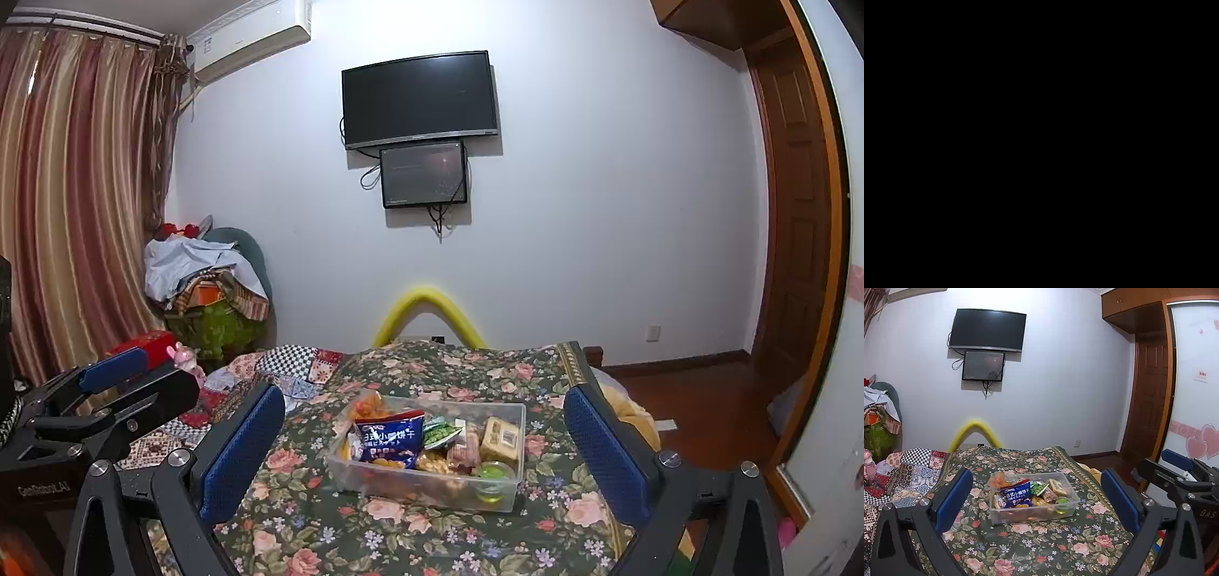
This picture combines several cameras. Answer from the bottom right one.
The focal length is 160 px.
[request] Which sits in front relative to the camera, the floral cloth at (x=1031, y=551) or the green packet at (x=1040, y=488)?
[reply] floral cloth
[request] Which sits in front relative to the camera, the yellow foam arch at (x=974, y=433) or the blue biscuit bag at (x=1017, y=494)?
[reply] blue biscuit bag
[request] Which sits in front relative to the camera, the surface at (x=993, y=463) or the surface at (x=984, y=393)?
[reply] surface at (x=993, y=463)
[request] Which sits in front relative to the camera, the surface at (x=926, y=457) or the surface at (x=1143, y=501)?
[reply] surface at (x=1143, y=501)
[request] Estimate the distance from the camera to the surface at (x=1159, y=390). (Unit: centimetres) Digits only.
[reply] 157.3
